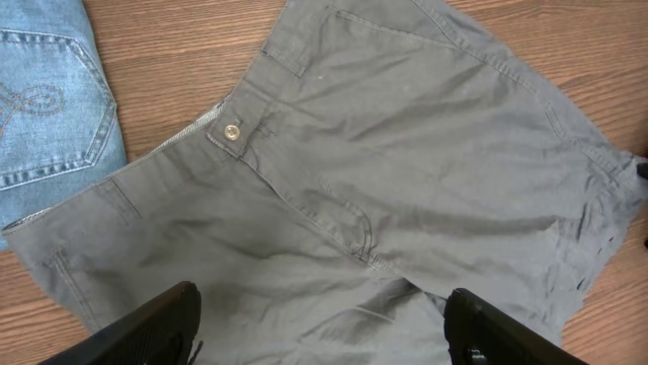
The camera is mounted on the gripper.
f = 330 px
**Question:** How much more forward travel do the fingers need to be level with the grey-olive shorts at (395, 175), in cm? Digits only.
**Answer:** 26.9

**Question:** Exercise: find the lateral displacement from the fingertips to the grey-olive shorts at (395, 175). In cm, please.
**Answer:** right 8.0

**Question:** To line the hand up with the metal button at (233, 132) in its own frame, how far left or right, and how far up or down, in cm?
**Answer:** left 9.4, then down 2.9

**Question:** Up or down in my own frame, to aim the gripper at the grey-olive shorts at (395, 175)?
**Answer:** down

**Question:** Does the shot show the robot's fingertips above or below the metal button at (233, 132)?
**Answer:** below

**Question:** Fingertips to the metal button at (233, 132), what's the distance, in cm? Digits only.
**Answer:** 27.4

